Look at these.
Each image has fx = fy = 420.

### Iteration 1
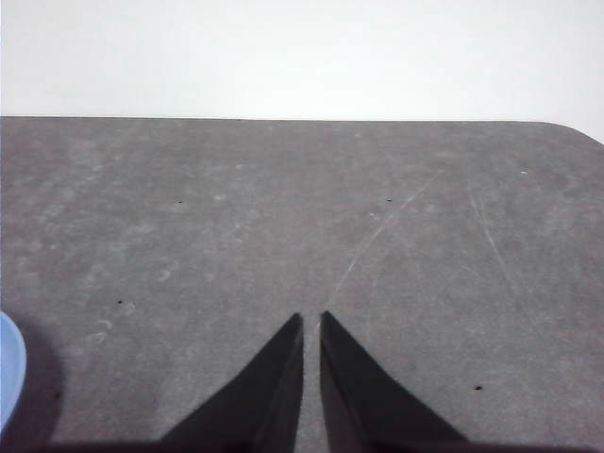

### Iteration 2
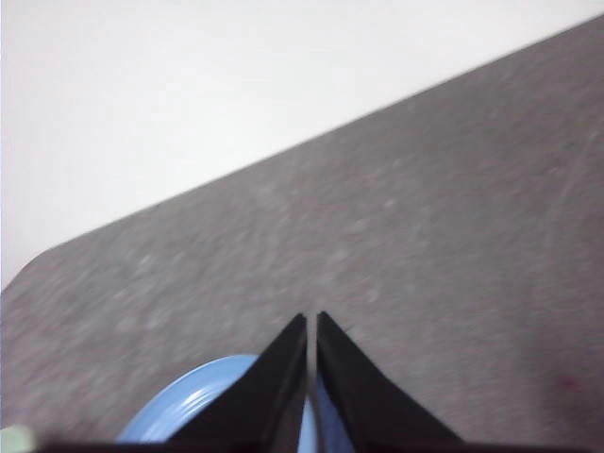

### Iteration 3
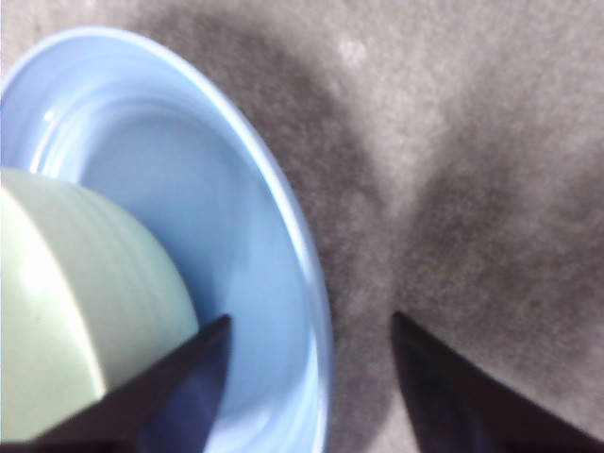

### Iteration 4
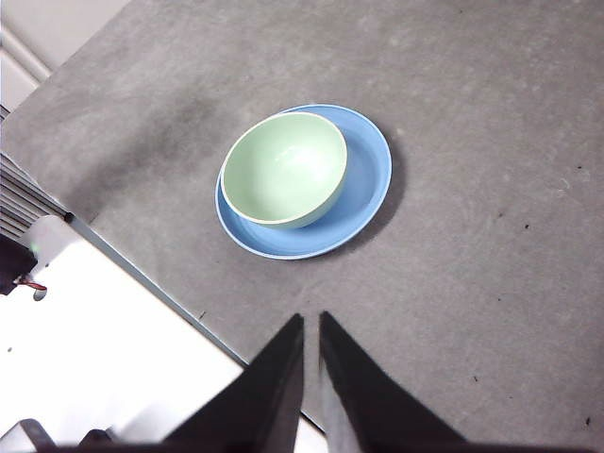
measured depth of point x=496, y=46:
49.9 centimetres
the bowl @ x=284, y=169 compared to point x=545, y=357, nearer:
Point x=545, y=357
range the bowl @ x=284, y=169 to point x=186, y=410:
26.9 centimetres
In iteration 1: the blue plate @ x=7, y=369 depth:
24.2 centimetres
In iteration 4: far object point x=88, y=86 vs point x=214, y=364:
Point x=88, y=86
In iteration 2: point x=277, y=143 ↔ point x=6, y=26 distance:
45.5 centimetres
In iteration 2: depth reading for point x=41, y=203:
85.4 centimetres
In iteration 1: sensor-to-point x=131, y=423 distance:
23.3 centimetres
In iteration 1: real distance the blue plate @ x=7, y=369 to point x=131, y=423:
8.0 centimetres
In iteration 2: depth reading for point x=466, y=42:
62.9 centimetres
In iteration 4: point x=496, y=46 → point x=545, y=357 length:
35.2 centimetres
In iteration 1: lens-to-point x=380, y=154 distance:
59.1 centimetres
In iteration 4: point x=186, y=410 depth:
40.1 centimetres
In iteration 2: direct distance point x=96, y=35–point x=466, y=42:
55.8 centimetres
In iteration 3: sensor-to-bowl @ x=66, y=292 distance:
9.9 centimetres
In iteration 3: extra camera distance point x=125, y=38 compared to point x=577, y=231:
3.2 centimetres
